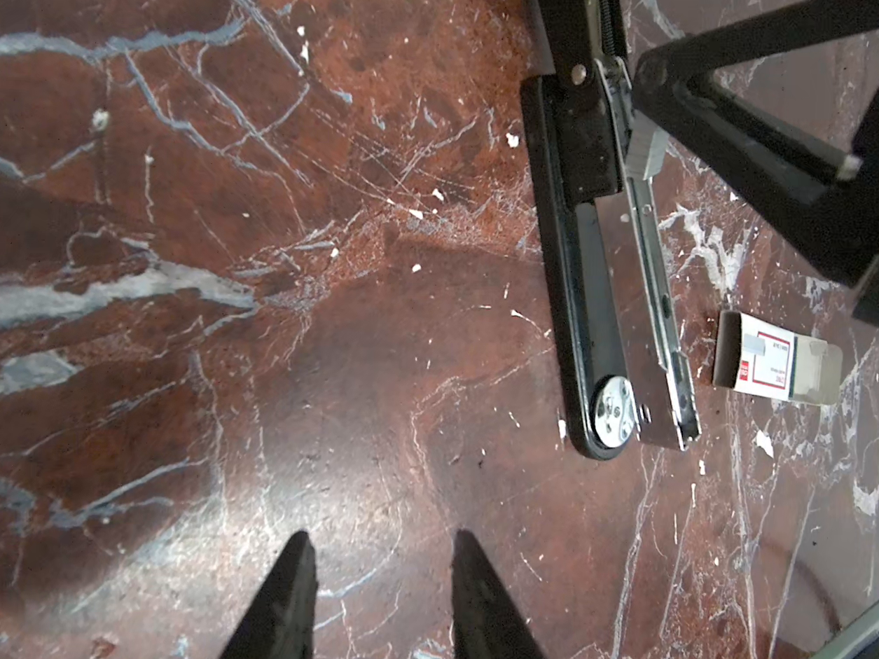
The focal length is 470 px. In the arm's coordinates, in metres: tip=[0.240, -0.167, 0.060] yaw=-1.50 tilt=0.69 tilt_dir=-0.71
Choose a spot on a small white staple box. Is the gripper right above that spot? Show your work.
Small white staple box: pixel (770, 360)
Where the gripper would land: (286, 476)
Error right in the picture ≈ 0.282 m
Error up in the picture ≈ 0.013 m
Picture right, in the arm's axes = (cos(yaw), sin(yaw)) = (cos(-1.50), sin(-1.50)) = (0.071, -0.997)
Picture up, in the arm's axes = (-sin(yaw), cos(yaw)) = (0.997, 0.071)
Move = error right * picture right + error up * picture up = 0.282 * (0.071, -0.997) + 0.013 * (0.997, 0.071) = (0.033, -0.280) m
New position = tip + move = (0.240, -0.167) + (0.033, -0.280) = (0.273, -0.447) m
Length of the move = sqrt(0.033^2 + (-0.280)^2) = 0.282 m
Lined up (within 0.02 m)? 0.282 >= 0.02, so no
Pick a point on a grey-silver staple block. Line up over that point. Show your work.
Grey-silver staple block: pixel (647, 152)
Where the gripper would land: (286, 476)
Error right in the picture ≈ 0.120 m
Error up in the picture ≈ 0.097 m
Picture right, in the arm's axes = (cos(yaw), sin(yaw)) = (cos(-1.50), sin(-1.50)) = (0.071, -0.997)
Picture up, in the arm's axes = (-sin(yaw), cos(yaw)) = (0.997, 0.071)
Move = error right * picture right + error up * picture up = 0.120 * (0.071, -0.997) + 0.097 * (0.997, 0.071) = (0.105, -0.113) m
New position = tip + move = (0.240, -0.167) + (0.105, -0.113) = (0.345, -0.280) m
Length of the move = sqrt(0.105^2 + (-0.113)^2) = 0.154 m
Lined up already (within 0.02 m)? 0.154 >= 0.02, so no
